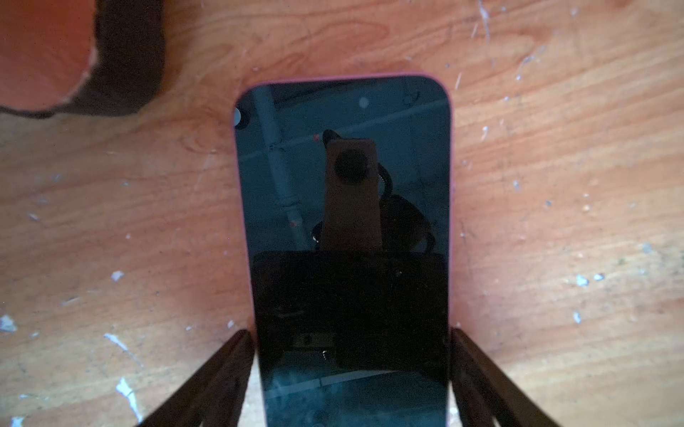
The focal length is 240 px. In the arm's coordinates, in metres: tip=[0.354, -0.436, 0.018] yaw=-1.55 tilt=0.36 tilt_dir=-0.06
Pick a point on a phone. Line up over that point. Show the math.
Phone: pixel (343, 222)
Where the gripper would land: (346, 341)
Gap right in the picture ≈ -0.001 m
Gap up in the picture ≈ 0.047 m
Picture right, in the arm's axes = (cos(yaw), sin(yaw)) = (cos(-1.55), sin(-1.55)) = (0.021, -1.000)
Picture up, in the arm's axes = (-sin(yaw), cos(yaw)) = (1.000, 0.021)
Move = gap right × picture right + gap up × picture up = -0.001 × (0.021, -1.000) + 0.047 × (1.000, 0.021) = (0.047, 0.002) m
Goal = tip + move = (0.354, -0.436) + (0.047, 0.002) = (0.401, -0.434) m
Length of the move = √(0.047² + 0.002²) = 0.047 m
Lined up before the move (within 0.02 m)? 0.047 ≥ 0.02, so no
